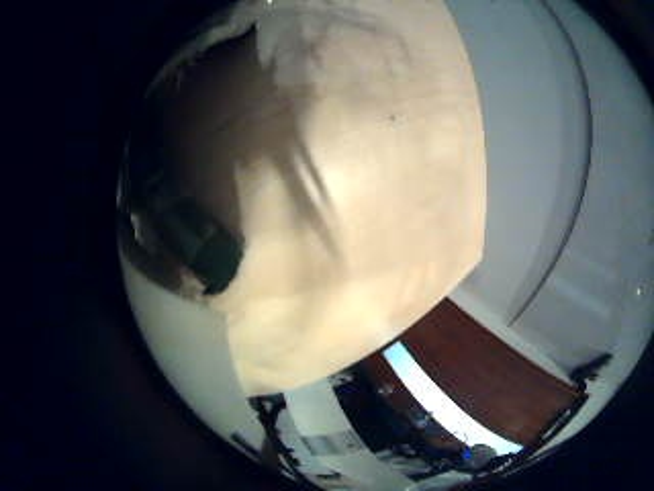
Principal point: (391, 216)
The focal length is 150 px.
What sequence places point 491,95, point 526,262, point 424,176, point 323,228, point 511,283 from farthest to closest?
point 511,283, point 526,262, point 491,95, point 424,176, point 323,228

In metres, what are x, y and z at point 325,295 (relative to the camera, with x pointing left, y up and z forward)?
(0.041, -0.049, 0.084)

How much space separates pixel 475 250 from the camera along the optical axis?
7.06 inches

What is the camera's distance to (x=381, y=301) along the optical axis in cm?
11.3

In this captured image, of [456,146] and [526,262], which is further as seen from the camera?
[526,262]

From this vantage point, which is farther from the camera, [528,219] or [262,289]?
[528,219]

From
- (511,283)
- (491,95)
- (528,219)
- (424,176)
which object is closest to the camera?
(424,176)

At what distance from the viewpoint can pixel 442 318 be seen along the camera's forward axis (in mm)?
1208

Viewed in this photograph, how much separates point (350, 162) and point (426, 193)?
54mm

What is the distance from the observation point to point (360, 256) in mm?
89

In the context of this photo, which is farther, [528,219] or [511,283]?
[511,283]

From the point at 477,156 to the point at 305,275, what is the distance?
0.157m

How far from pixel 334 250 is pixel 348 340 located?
0.099m

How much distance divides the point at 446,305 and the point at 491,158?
4.286 feet

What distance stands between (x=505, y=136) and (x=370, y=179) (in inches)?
23.65

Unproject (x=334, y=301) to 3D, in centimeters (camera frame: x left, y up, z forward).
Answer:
(3.8, -5.6, 8.9)

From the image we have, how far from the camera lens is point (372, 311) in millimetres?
112

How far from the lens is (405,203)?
9.4 centimetres

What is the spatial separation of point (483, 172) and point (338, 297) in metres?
0.163

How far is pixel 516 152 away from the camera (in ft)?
1.385

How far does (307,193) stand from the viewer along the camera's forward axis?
0.062m

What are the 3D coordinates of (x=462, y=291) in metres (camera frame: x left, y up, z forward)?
(-0.624, -0.665, 1.197)

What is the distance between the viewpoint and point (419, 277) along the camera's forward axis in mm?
129
